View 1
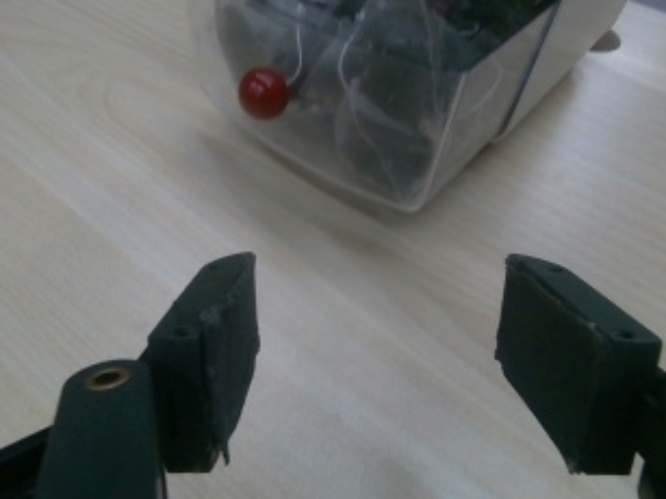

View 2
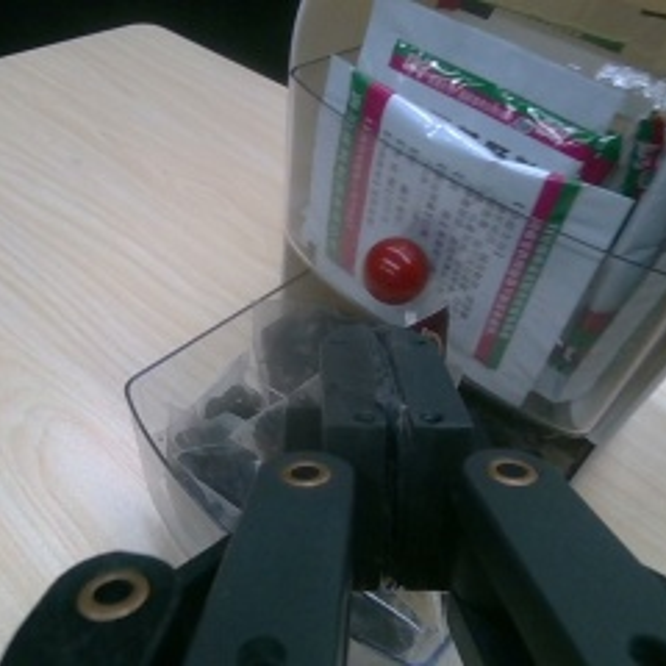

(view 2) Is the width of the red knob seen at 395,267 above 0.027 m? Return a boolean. False
